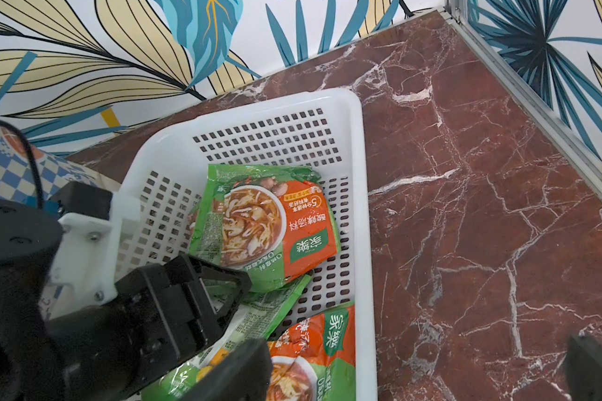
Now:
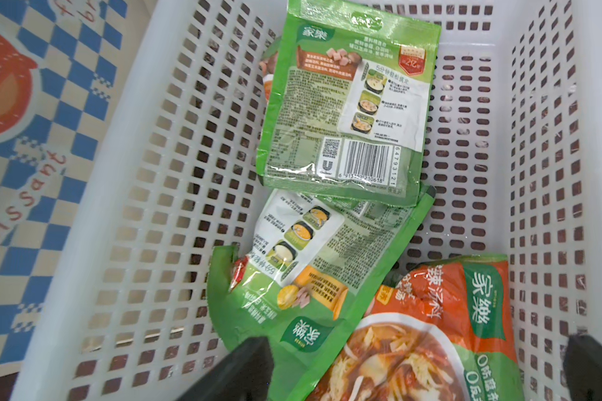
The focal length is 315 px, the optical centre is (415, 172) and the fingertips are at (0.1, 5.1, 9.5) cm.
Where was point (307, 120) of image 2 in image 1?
[220, 243]
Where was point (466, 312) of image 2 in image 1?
[323, 342]
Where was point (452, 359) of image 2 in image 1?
[309, 374]
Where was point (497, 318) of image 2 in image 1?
[342, 340]
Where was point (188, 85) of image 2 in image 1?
[134, 241]
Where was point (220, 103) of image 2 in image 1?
[157, 248]
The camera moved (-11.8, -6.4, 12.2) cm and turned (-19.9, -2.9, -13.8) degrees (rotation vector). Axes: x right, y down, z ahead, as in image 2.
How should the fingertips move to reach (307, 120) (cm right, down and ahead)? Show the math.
Same point in image 1: (220, 243)
Lens distortion: small
Without the rotation = (220, 243) rotated by (19.9, 2.9, 13.8) degrees = (242, 87)
Parallax in x = 242 - 307 = -65 px
Pixels from centre = 242 - 415 = -173 px
Depth = (focal length × move right - pixels from centre × move ahead) / parallax = (315 × (-11.8) - (-173) × 12.2) / (-65) = (-3717 - (-2110.6)) / (-65) = -1606.4 / (-65) = 24.7 cm
Right of the camera ≈ -8.5 cm
Down from the camera ≈ -3.9 cm
From the fingertips = (right, down, depth) - fingertips = (-8.5, -3.9, 24.7) - (0.1, 5.1, 9.5) = (-8.6, -9.0, 15.2) cm
Is that point where the fingertips would close? no
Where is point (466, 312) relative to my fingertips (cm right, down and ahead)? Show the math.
Same point in image 1: (323, 342)
Lens distortion: small
Without the rotation = (323, 342) rotated by (19.9, 2.9, 13.8) degrees = (327, 197)
Parallax in x = 327 - 466 = -139 px
Pixels from centre = 327 - 415 = -88 px
Depth = (focal length × move right - pixels from centre × move ahead) / parallax = (315 × (-11.8) - (-88) × 12.2) / (-139) = (-3717 - (-1073.6)) / (-139) = -2643.4 / (-139) = 19.0 cm
Right of the camera ≈ 3.1 cm
Down from the camera ≈ 7.9 cm
From the fingertips = (right, down, depth) - fingertips = (3.1, 7.9, 19.0) - (0.1, 5.1, 9.5) = (3.0, 2.8, 9.5) cm
Is that point where the fingertips would close? no
